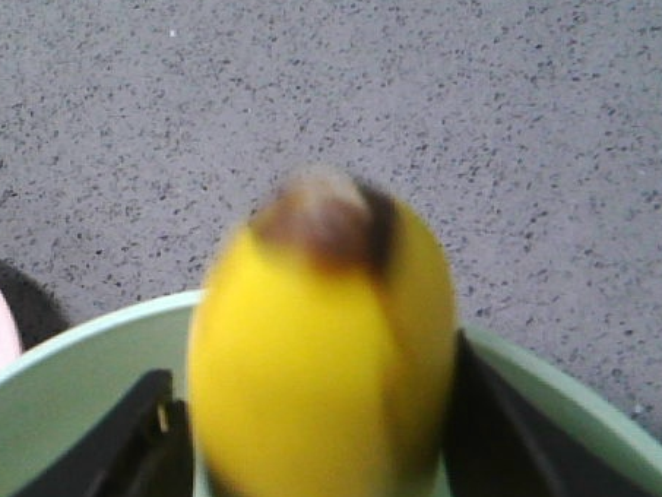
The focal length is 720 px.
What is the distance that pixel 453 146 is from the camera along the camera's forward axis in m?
0.281

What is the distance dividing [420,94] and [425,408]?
0.681 feet

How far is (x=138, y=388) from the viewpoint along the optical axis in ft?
0.339

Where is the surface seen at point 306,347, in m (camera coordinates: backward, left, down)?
(-0.102, 0.004, 0.014)

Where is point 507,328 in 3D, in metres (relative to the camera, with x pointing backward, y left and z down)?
(-0.242, -0.058, 0.026)

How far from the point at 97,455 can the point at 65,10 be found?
34.5 cm

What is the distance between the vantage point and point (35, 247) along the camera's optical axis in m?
0.299

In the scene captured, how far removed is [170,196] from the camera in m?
0.298

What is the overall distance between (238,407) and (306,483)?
1.6cm

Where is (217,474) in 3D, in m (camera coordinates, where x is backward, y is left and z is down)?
(-0.114, 0.018, 0.035)

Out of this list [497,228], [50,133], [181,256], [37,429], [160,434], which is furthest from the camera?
[50,133]

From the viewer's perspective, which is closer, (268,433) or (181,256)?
(268,433)

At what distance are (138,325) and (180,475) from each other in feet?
0.175

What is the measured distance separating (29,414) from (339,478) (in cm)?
8.6

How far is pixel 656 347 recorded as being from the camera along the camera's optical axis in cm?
22.9

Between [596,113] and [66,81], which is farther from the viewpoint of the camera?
[66,81]

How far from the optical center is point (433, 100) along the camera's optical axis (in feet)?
0.967

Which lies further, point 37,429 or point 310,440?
point 37,429

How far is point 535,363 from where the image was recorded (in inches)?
5.23

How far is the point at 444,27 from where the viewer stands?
1.027 feet

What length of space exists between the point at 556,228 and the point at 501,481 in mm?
179

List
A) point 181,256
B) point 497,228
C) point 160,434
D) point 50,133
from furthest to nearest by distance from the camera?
point 50,133, point 181,256, point 497,228, point 160,434

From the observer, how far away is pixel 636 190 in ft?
0.841
